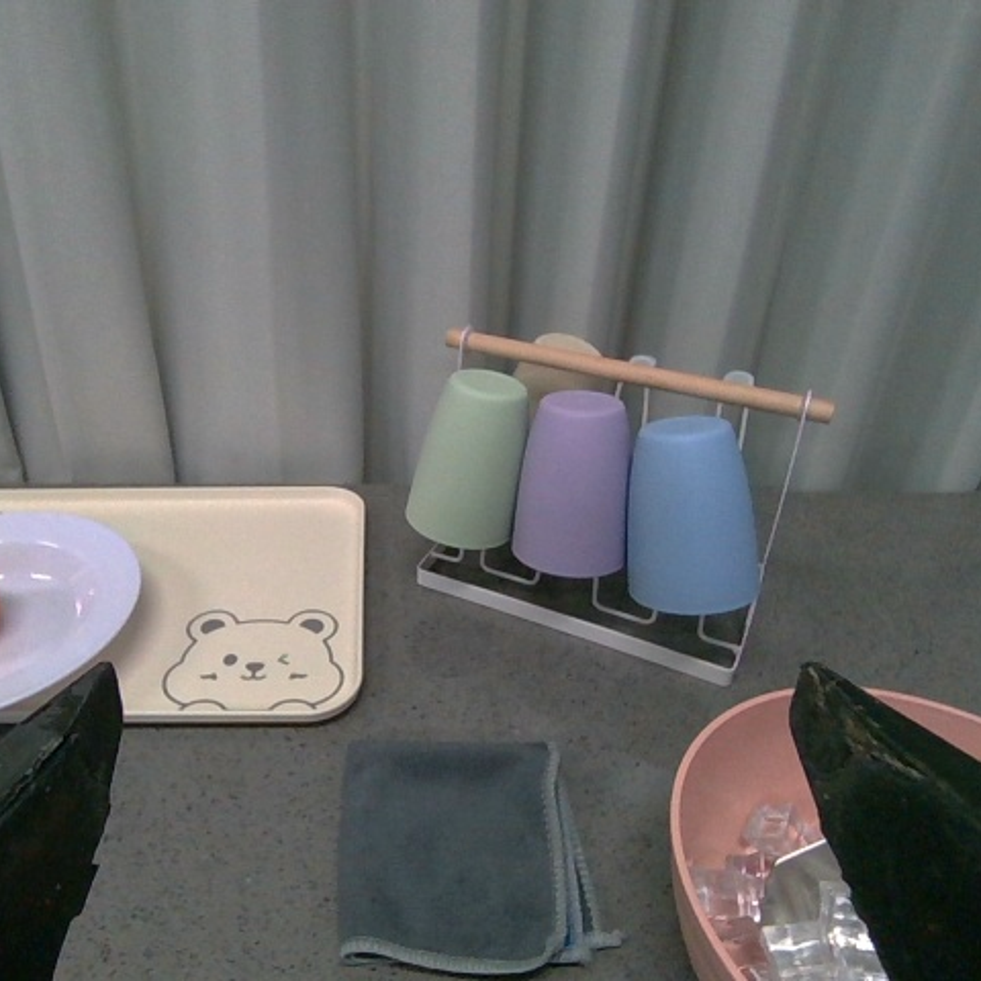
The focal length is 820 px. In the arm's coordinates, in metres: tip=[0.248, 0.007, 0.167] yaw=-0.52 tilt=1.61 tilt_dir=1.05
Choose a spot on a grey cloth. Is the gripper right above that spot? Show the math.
Grey cloth: at (456, 847)
Going straight down, the gripper lands: below the picture
Offset right in the picture ≈ 0.027 m
Offset up in the picture ≈ 0.202 m
Picture right, in the arm's axes = (cos(yaw), sin(yaw)) = (cos(-0.52), sin(-0.52)) = (0.868, -0.497)
Picture up, in the arm's axes = (-sin(yaw), cos(yaw)) = (0.497, 0.868)
Move = offset right · picture right + offset up · picture up = 0.027 · (0.868, -0.497) + 0.202 · (0.497, 0.868) = (0.124, 0.162) m
Target = tip + move = (0.248, 0.007) + (0.124, 0.162) = (0.372, 0.169) m
Length of the move = √(0.124² + 0.162²) = 0.204 m
Lined up (within 0.02 m)? 0.204 ≥ 0.02, so no
